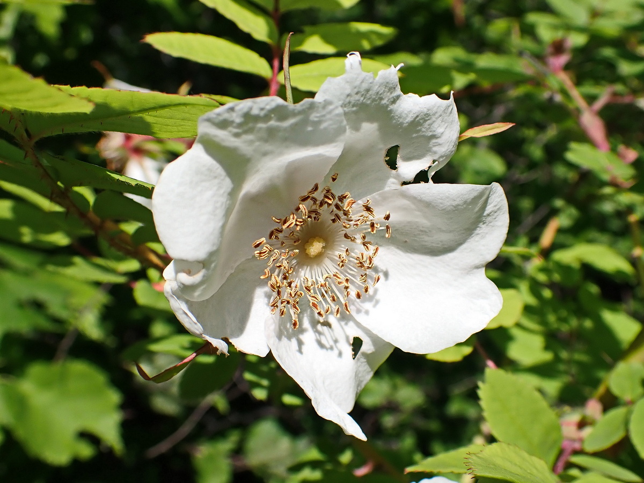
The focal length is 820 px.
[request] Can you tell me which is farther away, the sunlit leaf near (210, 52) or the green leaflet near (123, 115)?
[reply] sunlit leaf
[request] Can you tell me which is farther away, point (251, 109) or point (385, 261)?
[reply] point (385, 261)
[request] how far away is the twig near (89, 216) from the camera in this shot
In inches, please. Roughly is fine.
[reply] 5
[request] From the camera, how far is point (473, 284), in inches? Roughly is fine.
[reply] 5
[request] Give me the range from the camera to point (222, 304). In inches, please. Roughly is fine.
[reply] 4
